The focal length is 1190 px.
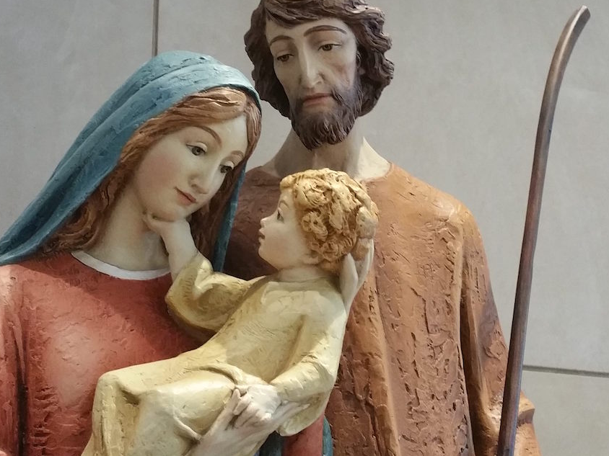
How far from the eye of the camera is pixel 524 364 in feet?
8.80

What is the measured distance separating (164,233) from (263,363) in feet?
0.79

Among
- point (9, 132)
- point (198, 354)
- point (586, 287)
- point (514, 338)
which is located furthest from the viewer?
point (586, 287)

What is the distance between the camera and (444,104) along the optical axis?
109 inches

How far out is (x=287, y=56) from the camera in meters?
1.90

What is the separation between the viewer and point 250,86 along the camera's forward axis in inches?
64.6

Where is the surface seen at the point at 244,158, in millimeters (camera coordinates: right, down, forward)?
(-85, -97, 1666)

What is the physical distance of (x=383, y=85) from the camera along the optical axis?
1.99 meters

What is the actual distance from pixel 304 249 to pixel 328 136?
0.38m

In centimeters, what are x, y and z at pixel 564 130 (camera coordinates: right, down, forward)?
(63, -24, 288)

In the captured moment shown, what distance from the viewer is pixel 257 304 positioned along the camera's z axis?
1542 mm

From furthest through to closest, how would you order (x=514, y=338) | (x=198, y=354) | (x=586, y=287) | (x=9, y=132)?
(x=586, y=287) > (x=9, y=132) > (x=514, y=338) > (x=198, y=354)

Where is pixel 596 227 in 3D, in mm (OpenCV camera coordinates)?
(698, -2, 2853)

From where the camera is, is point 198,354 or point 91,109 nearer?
point 198,354

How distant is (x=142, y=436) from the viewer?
4.55 feet

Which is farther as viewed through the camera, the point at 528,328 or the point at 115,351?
the point at 528,328

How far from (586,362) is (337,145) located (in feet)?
3.56

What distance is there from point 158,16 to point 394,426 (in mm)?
1151

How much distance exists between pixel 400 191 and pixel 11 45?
93 cm

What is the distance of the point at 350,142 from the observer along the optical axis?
6.49ft

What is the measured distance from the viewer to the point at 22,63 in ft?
7.91

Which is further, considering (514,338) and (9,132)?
(9,132)

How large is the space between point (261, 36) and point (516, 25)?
1.13 m
